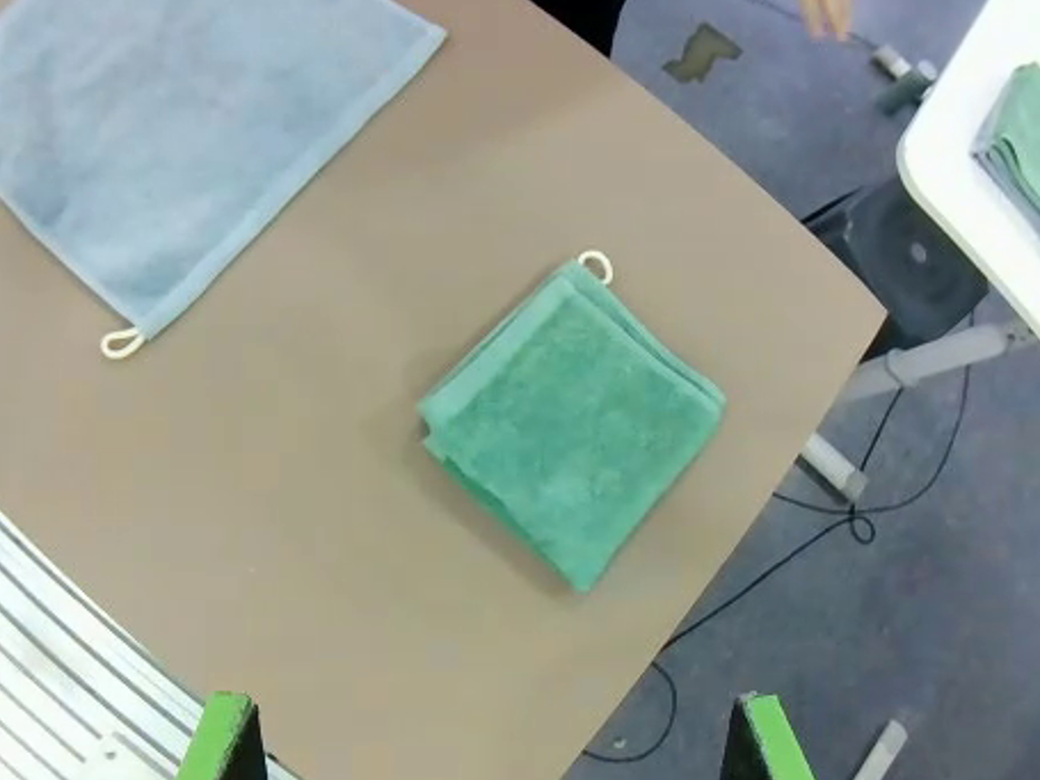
Question: is a 7.5 cm opening between the fingers wide enough for the green towel @ (x=572, y=417)? True or false?
Answer: False.

Question: The direction from the small white loop tag @ (x=593, y=259) to the green towel @ (x=572, y=417) in the image: down or up?
Answer: Down.

